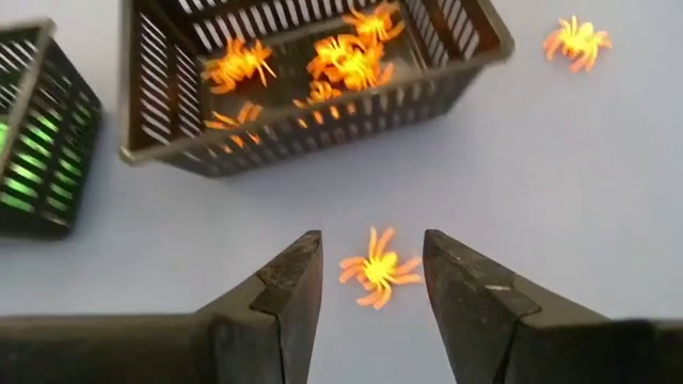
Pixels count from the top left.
Prompt: The small orange spider at [231, 68] within 8 inches of the fingers' ends?
Response: yes

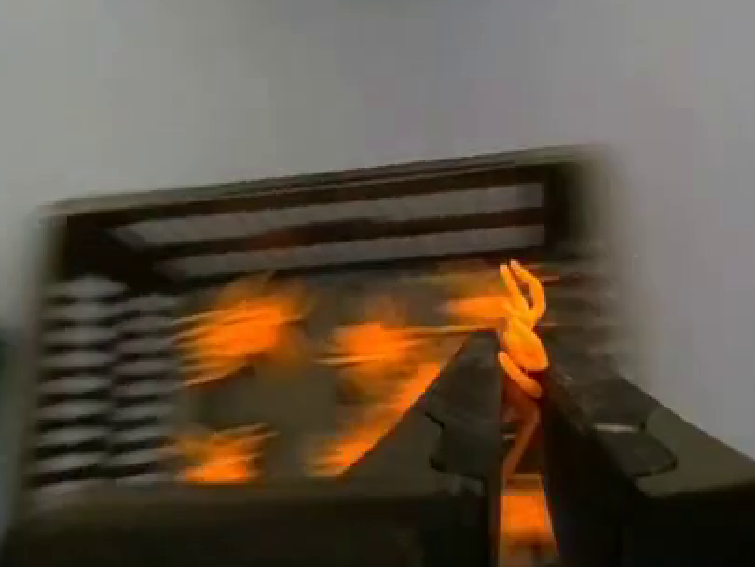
Prompt: The small orange spider at [224, 452] within 3 inches of the fingers' ends?
Response: no

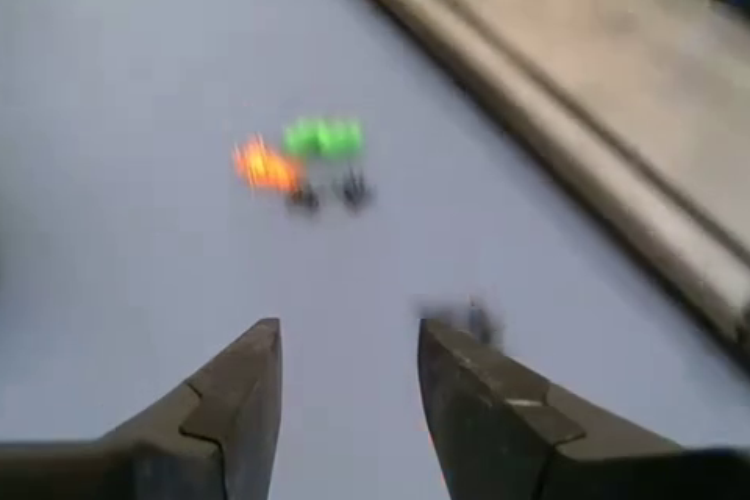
Prompt: The orange scrap at [269, 171] within 4 inches of the fingers' ends?
Response: no

